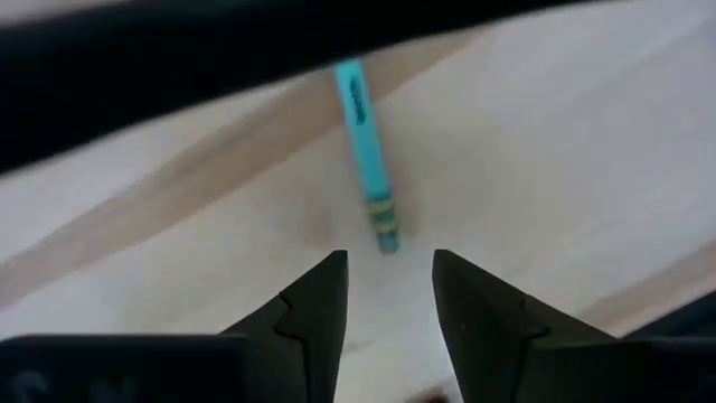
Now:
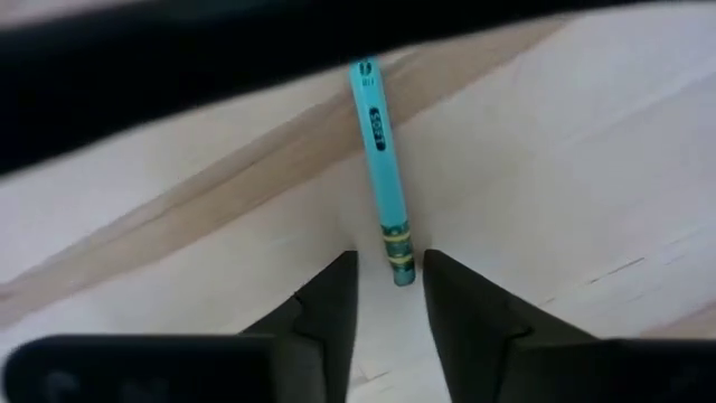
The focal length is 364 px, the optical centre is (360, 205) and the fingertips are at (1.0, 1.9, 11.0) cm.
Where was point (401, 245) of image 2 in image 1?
[386, 214]
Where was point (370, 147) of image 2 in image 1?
[351, 121]
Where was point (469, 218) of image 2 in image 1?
[450, 187]
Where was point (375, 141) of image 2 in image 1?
[355, 115]
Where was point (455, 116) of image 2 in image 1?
[431, 91]
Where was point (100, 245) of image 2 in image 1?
[92, 225]
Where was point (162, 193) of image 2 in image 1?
[150, 173]
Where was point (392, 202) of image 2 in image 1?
[374, 172]
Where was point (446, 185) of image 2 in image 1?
[427, 156]
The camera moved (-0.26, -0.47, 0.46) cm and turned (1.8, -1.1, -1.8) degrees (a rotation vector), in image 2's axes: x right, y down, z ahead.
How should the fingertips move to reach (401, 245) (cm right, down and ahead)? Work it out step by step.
Match in image 1: (386, 214)
Lens distortion: small
Without the rotation = (386, 214) rotated by (-1.8, 1.1, 1.8) degrees = (393, 226)
Disparity in y = 226 - 245 = -19 px
Pixels from centre = 226 - 205 = 21 px
Depth = (focal length × move down - pixels from centre × move ahead) / disparity = (364 × (-0.47) - 21 × 0.46) / (-19) = (-171.08 - 9.66) / (-19) = -180.74 / (-19) = 9.5 cm
Right of the camera = (x - centre x) × depth / focal length = (401 - 360) × 9.5 / 364 = 1.1 cm
Down from the camera = (y - centre y) × depth / focal length = (245 - 205) × 9.5 / 364 = 1.0 cm
From the fingertips = (right, down, depth) - fingertips = (1.1, 1.0, 9.5) - (1.0, 1.9, 11.0) = (0.1, -0.9, -1.5) cm
Between the fingers? maybe
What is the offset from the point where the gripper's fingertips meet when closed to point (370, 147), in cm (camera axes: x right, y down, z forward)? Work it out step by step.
Match in image 1: (351, 121)
Lens distortion: small
Without the rotation = (351, 121) rotated by (-1.8, 1.1, 1.8) degrees = (360, 133)
Disparity in y = 133 - 147 = -14 px
Pixels from centre = 133 - 205 = -72 px
Depth = (focal length × move down - pixels from centre × move ahead) / disparity = (364 × (-0.47) - (-72) × 0.46) / (-14) = (-171.08 - (-33.12)) / (-14) = -137.96 / (-14) = 9.9 cm
Right of the camera = (x - centre x) × depth / focal length = (370 - 360) × 9.9 / 364 = 0.3 cm
Down from the camera = (y - centre y) × depth / focal length = (147 - 205) × 9.9 / 364 = -1.6 cm
From the fingertips = (right, down, depth) - fingertips = (0.3, -1.6, 9.9) - (1.0, 1.9, 11.0) = (-0.7, -3.5, -1.1) cm
Between the fingers? no
